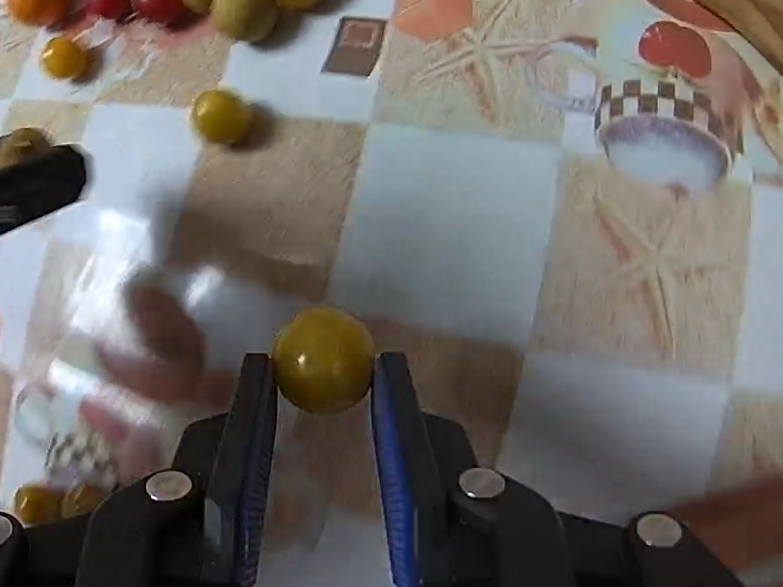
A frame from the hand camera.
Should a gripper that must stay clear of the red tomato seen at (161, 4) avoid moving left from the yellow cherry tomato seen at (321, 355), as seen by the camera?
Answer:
Yes.
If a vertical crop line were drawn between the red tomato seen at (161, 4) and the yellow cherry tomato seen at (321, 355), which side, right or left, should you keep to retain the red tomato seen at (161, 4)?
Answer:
Left.
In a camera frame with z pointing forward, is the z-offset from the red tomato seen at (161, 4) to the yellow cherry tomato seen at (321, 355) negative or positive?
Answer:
Negative.
